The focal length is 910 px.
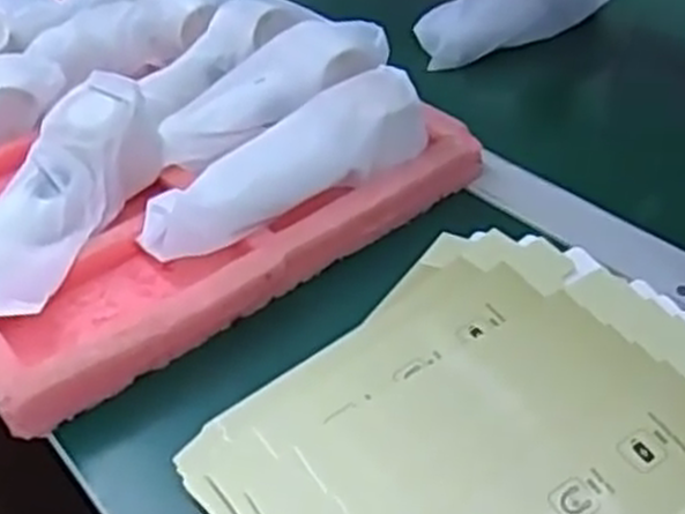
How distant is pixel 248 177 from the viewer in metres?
0.54

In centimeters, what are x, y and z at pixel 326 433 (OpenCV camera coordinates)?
(-0.7, 8.3, 43.2)

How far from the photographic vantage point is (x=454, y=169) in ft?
1.97

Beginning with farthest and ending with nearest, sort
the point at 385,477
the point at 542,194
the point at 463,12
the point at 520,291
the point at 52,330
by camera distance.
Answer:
the point at 463,12
the point at 542,194
the point at 52,330
the point at 520,291
the point at 385,477

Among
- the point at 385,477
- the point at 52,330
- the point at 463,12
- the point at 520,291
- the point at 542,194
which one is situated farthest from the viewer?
the point at 463,12

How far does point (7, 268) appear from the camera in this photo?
0.55m

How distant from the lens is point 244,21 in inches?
27.48

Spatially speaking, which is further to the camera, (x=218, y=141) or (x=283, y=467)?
(x=218, y=141)

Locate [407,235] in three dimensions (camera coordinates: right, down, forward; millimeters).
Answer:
(42, -14, 586)

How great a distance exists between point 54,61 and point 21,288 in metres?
0.23

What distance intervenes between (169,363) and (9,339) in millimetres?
90

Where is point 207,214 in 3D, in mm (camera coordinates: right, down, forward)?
(-77, -25, 536)

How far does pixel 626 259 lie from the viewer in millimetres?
537

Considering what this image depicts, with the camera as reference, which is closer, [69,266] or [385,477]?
[385,477]

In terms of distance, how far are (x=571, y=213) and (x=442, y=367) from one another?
0.18m

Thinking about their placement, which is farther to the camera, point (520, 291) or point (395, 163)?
point (395, 163)

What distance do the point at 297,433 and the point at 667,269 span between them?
0.789 feet

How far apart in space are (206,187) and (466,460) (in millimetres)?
229

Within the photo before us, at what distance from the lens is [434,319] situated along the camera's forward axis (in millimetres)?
479

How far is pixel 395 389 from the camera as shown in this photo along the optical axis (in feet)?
1.47

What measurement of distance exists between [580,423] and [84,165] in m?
0.35

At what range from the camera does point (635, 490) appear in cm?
38.9

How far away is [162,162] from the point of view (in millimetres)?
624
